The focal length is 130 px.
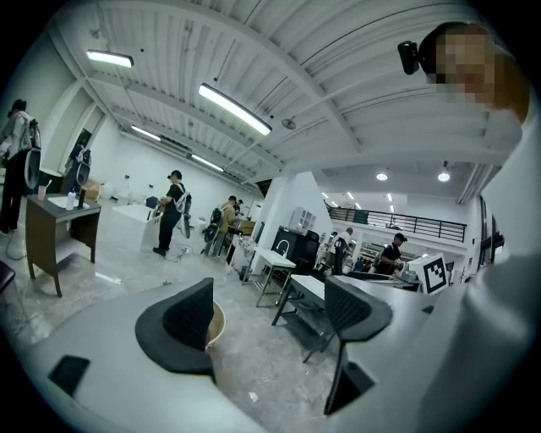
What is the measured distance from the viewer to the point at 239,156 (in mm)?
3326

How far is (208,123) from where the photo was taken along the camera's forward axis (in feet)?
6.957

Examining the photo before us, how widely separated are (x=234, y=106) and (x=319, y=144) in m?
1.546

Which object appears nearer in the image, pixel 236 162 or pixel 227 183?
pixel 236 162

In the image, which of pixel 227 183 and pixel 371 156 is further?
pixel 227 183

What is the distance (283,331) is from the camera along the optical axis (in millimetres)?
1359

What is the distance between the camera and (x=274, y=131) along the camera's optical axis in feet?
7.044

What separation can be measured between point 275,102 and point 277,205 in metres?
1.895

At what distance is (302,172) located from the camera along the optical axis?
2826 mm

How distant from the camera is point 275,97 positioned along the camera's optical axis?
1.410 metres

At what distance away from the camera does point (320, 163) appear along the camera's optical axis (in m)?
2.236

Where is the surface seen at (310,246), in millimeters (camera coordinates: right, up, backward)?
(763, -590, -2429)

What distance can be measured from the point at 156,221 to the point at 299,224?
12.795 ft

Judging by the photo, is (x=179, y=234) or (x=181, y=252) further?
(x=179, y=234)

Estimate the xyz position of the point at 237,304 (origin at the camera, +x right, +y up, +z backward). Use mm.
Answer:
(-499, -1293, -1650)

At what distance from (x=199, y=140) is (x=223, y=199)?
2.686 m

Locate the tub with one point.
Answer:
(217,326)

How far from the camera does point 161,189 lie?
4.137m
